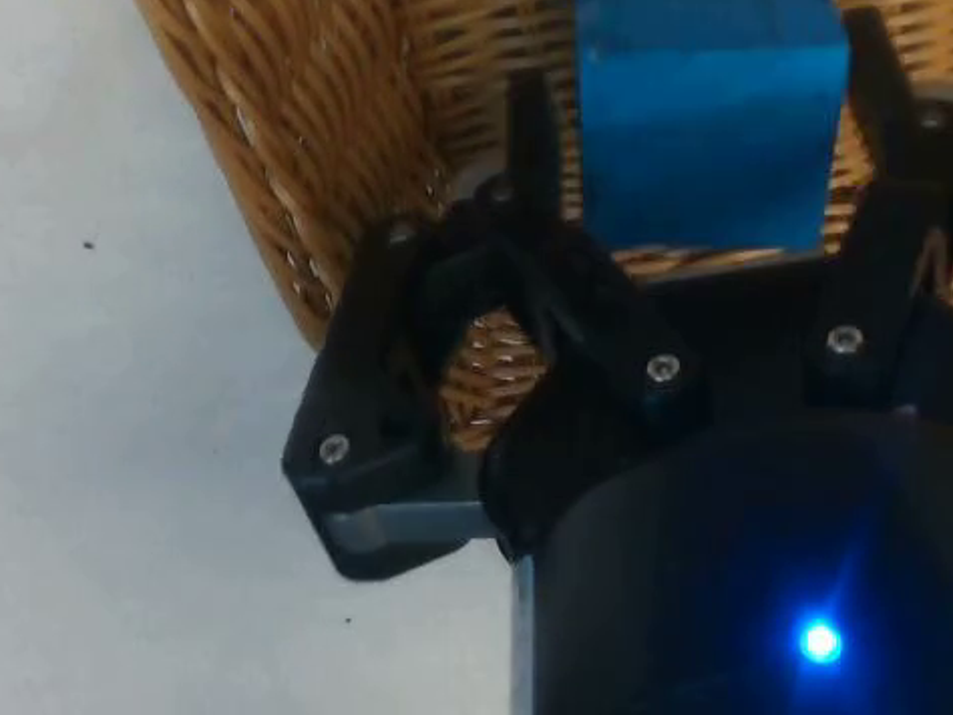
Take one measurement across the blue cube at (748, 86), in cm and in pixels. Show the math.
Real size ≈ 4.6 cm
Edge pixels: (580, 86), (845, 86)
Apparent size = 845 − 580 = 265 px
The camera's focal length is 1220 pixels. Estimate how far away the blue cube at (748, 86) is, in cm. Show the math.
Distance from the camera = focal length × real size ÷ apparent size = 1220 × 4.6 ÷ 265 = 21.2 cm
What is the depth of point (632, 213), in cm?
23.7
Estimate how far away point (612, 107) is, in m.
0.220
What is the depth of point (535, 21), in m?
0.277
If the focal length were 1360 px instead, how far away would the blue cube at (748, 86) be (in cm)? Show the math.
Distance from the camera = focal length × real size ÷ apparent size = 1360 × 4.6 ÷ 265 = 23.6 cm
